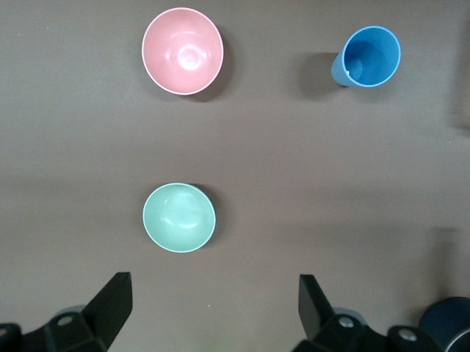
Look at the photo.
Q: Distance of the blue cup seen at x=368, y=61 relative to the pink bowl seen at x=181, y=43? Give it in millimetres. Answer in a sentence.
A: The straight-line distance between the pink bowl seen at x=181, y=43 and the blue cup seen at x=368, y=61 is 325 mm.
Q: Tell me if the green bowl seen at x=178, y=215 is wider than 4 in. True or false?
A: true
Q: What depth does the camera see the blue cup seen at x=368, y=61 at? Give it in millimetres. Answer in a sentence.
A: Relative to the camera, the blue cup seen at x=368, y=61 sits at a depth of 480 mm.
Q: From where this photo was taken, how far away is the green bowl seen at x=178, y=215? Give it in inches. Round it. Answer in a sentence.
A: The green bowl seen at x=178, y=215 sits 22 in from the camera.
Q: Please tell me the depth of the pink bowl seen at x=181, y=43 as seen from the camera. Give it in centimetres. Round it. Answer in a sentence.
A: The camera sees the pink bowl seen at x=181, y=43 at a depth of 50 cm.
